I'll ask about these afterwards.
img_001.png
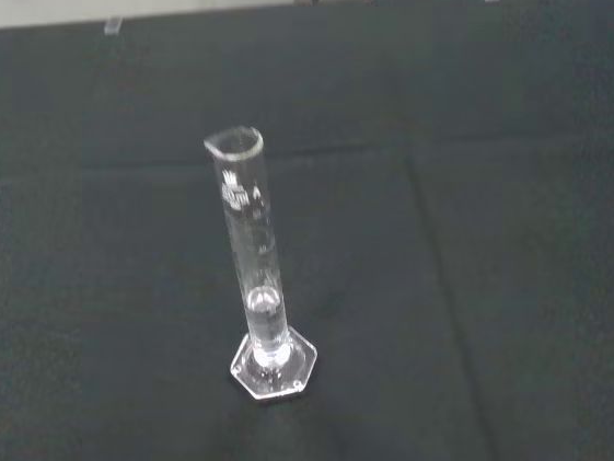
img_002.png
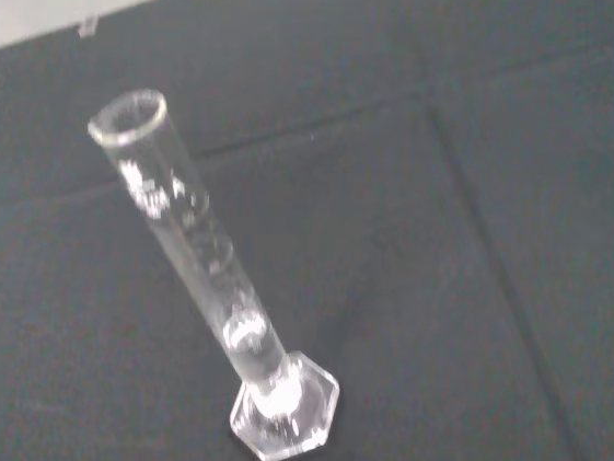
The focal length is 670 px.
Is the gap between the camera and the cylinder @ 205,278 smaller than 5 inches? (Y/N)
N.
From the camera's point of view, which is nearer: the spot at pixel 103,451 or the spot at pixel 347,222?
The spot at pixel 103,451.
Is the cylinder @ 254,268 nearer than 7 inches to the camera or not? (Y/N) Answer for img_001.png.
N.
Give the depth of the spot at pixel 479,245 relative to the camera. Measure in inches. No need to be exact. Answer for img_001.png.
22 inches.
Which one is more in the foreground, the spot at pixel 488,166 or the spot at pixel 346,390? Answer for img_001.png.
The spot at pixel 346,390.
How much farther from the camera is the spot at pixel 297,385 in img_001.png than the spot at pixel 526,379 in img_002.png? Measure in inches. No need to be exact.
4 inches.
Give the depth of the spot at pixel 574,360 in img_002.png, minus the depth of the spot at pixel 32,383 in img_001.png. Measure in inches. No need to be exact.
-5 inches.
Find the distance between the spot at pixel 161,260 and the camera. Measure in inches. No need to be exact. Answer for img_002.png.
19 inches.
